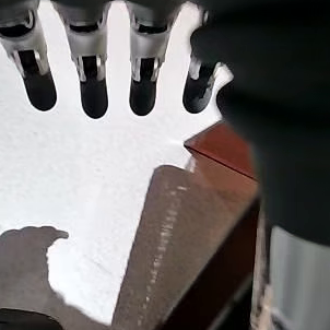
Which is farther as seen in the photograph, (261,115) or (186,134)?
(186,134)

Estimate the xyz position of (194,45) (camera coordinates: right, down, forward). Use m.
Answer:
(0.005, -0.023, 0.073)

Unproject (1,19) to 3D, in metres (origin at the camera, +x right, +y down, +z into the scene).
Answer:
(-0.053, -0.048, 0.110)

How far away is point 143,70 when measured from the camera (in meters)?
0.186

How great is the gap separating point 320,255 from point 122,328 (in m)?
0.467

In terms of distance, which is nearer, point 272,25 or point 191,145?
point 272,25

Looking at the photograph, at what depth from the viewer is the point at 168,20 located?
15.5 centimetres

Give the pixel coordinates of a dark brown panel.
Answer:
(204, 284)

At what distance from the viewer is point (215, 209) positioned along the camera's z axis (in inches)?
25.01

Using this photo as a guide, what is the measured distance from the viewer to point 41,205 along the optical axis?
1.584ft

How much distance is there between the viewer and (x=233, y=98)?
69 millimetres

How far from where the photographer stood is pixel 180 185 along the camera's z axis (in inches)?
24.35

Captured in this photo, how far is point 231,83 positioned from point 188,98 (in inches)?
4.65

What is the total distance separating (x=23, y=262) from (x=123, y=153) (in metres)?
0.245

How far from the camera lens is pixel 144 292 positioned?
0.512 m

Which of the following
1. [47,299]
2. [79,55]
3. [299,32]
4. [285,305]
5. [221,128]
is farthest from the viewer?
[221,128]

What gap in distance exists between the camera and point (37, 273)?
1.464 feet

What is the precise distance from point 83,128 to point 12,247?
22.8 cm
